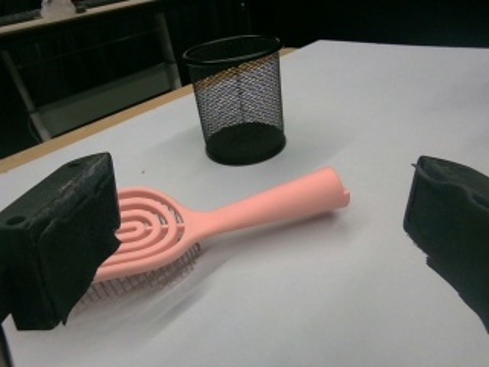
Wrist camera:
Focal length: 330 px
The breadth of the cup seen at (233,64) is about 75 mm.
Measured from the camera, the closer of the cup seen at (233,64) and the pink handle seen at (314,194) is the pink handle.
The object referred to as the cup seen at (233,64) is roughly 128 mm long.
